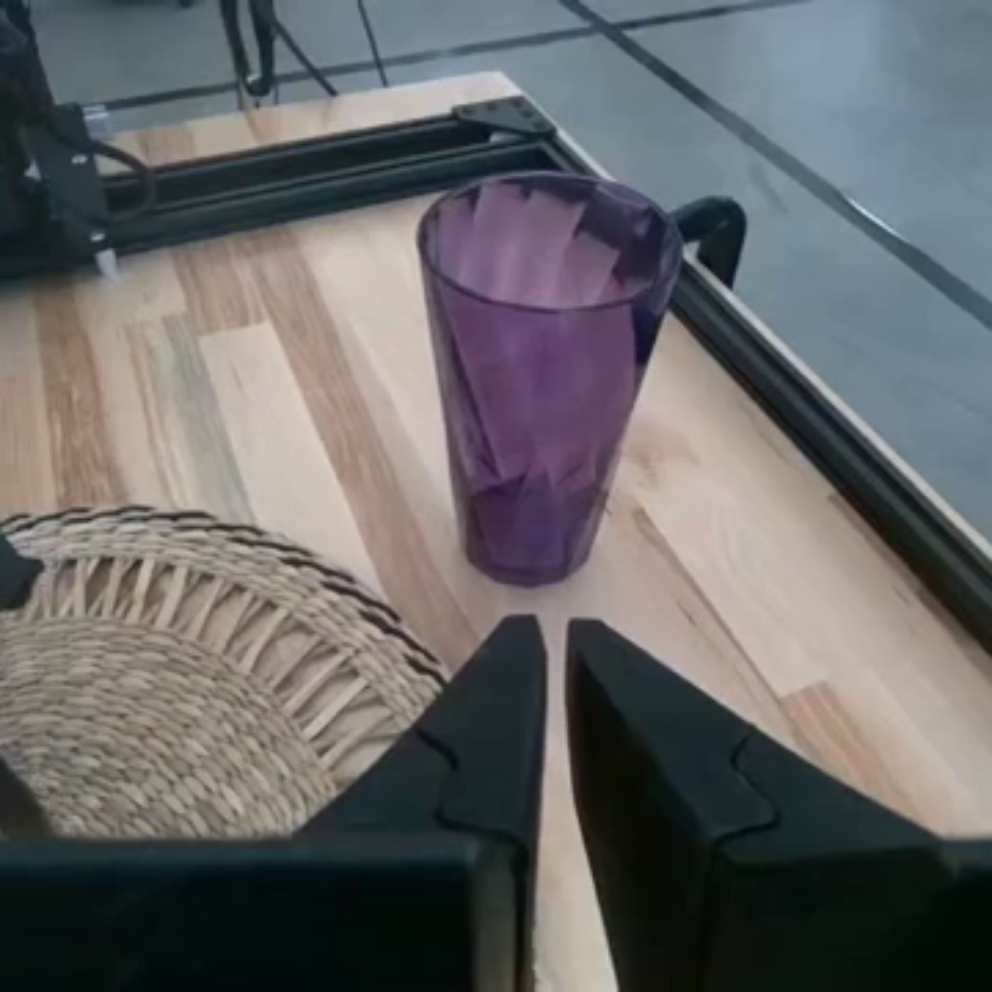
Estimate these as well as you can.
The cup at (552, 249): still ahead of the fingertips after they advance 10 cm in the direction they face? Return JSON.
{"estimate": true}
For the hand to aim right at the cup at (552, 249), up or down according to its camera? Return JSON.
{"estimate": "up"}
